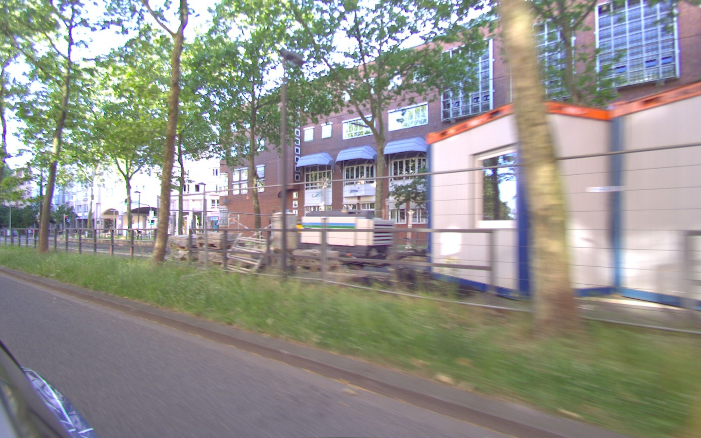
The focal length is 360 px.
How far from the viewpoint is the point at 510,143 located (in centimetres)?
535

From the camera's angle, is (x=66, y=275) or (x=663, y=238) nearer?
(x=663, y=238)

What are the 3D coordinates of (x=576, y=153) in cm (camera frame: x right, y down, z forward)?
(252, -68, 396)

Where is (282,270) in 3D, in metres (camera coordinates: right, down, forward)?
(-1.38, 1.12, 7.92)

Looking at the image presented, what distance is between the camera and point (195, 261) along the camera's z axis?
355 inches

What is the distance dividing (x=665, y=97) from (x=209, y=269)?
860cm

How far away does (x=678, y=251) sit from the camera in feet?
15.4

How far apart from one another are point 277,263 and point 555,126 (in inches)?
235

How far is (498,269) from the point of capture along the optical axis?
4.83 meters

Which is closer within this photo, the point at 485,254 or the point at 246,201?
the point at 485,254

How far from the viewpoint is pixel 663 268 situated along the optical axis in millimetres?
4874

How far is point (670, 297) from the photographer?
4757mm

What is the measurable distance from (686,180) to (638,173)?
0.62 meters

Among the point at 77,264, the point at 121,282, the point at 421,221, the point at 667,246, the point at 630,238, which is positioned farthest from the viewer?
the point at 421,221

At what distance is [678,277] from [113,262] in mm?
11806

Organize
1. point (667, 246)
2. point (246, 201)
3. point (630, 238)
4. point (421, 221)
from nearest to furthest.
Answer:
point (667, 246) < point (630, 238) < point (421, 221) < point (246, 201)

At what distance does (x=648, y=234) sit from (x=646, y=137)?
1.31 metres

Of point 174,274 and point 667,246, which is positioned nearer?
point 667,246

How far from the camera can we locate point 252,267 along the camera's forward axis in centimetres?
808

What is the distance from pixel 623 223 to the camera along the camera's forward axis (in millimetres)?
5180

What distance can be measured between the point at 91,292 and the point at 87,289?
1.60 ft

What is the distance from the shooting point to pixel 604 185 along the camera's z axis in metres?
3.88

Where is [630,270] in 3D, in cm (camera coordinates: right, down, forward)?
(409, 73, 522)
